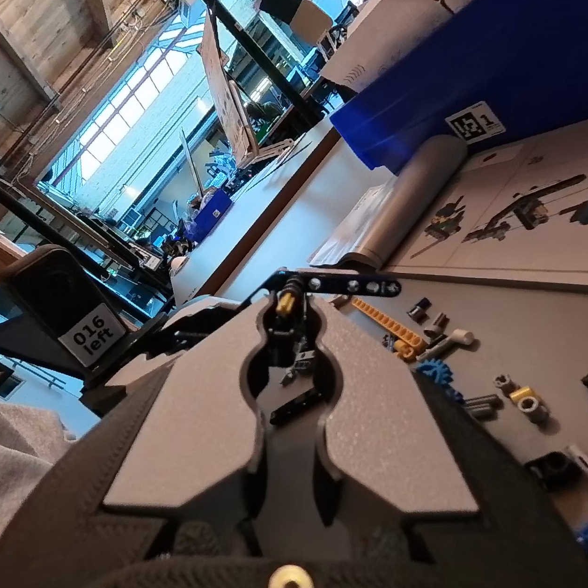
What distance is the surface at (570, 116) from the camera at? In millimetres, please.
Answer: Roughly 253 mm
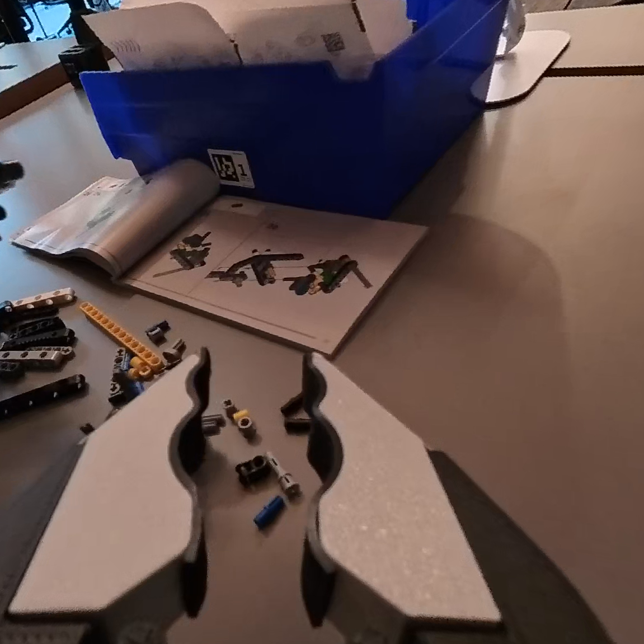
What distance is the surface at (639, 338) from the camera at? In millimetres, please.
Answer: Roughly 238 mm
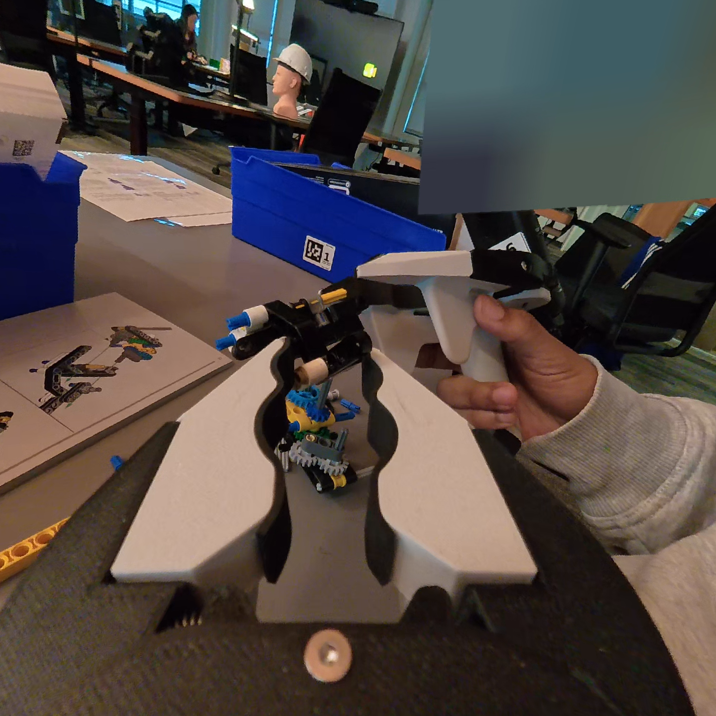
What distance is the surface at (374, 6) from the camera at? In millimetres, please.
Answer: Roughly 5286 mm
